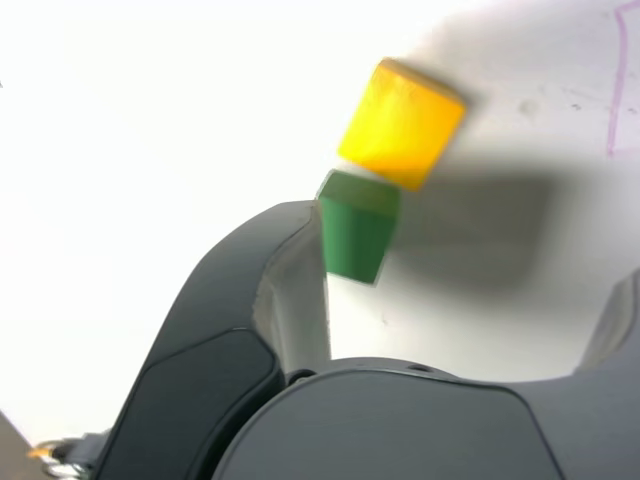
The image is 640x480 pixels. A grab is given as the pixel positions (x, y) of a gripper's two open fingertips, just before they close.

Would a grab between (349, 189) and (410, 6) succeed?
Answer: No

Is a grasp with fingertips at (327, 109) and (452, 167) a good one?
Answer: Yes

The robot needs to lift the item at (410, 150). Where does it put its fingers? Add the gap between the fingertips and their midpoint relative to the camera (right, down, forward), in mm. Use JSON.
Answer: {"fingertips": [[341, 89], [459, 145]], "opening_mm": 62, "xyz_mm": [40, -59, 186]}

